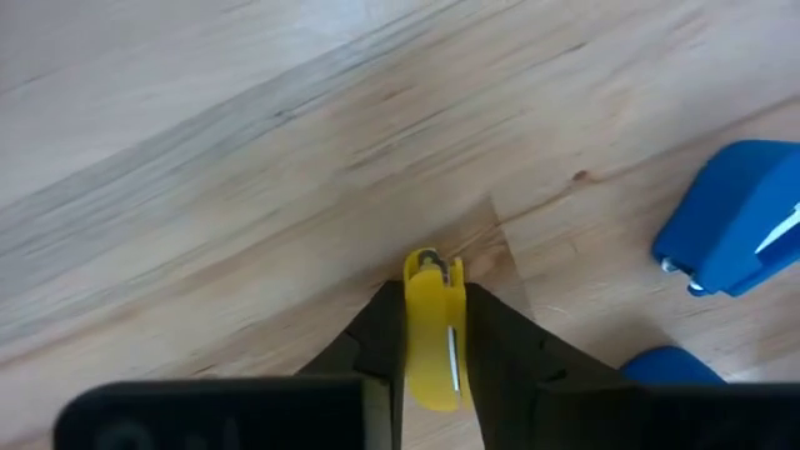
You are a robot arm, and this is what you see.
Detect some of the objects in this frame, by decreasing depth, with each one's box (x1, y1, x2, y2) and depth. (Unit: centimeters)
1. blue round object: [620, 346, 726, 385]; 11.1 cm
2. blue stapler: [652, 140, 800, 296]; 8.8 cm

